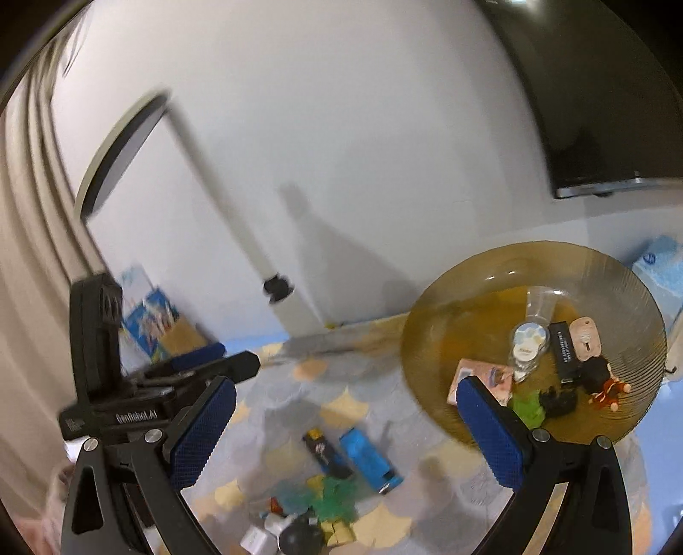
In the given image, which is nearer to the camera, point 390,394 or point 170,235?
point 390,394

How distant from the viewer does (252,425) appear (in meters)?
0.330

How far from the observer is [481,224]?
29.0 centimetres

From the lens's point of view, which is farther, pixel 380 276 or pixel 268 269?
pixel 380 276

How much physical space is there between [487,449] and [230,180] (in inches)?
16.69

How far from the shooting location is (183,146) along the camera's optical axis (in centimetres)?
23.3

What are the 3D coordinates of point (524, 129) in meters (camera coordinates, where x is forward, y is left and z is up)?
(0.199, -0.207, 0.198)

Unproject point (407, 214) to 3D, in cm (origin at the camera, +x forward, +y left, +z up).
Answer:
(31.3, -8.0, 11.0)

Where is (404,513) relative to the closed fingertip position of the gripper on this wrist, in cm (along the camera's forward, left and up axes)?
(3.6, -5.0, -14.3)

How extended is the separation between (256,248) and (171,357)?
16.8 centimetres

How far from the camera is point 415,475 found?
19.2 centimetres

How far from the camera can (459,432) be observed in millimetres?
164

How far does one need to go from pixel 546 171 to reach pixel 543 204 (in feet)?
0.146

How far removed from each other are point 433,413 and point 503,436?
0.421ft

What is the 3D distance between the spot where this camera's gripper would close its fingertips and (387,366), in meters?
0.200

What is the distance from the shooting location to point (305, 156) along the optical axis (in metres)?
0.298

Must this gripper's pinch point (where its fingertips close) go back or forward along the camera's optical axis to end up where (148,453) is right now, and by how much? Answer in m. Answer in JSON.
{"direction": "back", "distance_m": 0.080}

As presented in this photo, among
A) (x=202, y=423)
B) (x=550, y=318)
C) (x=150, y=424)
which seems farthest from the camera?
(x=550, y=318)

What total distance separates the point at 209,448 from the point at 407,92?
34.3cm

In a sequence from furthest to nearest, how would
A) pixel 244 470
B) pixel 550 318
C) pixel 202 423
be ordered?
1. pixel 244 470
2. pixel 550 318
3. pixel 202 423

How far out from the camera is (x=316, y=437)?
26.4 cm

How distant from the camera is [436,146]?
0.822ft

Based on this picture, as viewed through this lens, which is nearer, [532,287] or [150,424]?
[150,424]

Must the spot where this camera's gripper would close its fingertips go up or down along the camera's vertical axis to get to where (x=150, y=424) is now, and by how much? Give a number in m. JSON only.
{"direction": "down", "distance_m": 0.037}

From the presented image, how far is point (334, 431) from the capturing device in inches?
10.76

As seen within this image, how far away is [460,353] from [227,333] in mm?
506

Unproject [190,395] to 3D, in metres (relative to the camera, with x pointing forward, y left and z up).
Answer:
(0.133, 0.094, -0.057)
